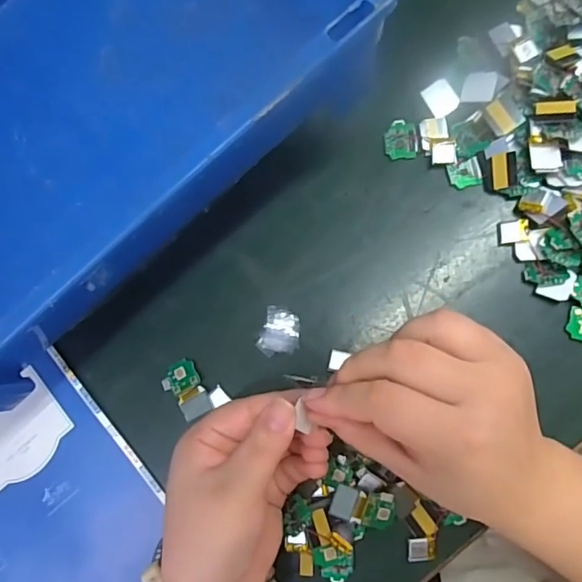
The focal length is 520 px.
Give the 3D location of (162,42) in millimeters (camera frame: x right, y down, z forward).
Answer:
(-74, -142, 307)

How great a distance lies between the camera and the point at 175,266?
14.10 inches

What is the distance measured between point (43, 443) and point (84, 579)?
0.318 ft

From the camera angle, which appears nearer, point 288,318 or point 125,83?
point 125,83

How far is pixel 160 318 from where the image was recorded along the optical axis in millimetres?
354

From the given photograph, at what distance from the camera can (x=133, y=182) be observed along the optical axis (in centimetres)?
28.6

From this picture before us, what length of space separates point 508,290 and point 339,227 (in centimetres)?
11.5

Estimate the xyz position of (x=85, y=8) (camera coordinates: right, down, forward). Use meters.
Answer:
(-0.122, -0.166, 0.316)

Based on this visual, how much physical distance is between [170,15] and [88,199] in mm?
117

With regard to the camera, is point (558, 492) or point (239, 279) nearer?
point (558, 492)

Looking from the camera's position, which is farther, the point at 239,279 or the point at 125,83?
the point at 239,279

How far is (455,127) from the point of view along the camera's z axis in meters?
0.351

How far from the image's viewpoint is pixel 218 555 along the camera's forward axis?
24.5 centimetres

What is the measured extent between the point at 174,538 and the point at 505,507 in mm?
168

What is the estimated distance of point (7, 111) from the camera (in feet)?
1.018

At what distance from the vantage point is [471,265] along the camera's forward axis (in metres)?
0.338

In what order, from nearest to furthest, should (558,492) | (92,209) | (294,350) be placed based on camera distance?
(558,492) → (92,209) → (294,350)

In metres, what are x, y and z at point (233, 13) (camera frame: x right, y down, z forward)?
(-0.033, -0.154, 0.301)

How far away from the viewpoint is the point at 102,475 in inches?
13.38

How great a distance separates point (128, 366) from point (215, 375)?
61mm

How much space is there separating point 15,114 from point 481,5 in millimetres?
303

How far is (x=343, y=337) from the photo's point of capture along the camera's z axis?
0.337m

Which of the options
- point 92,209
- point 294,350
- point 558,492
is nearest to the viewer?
point 558,492
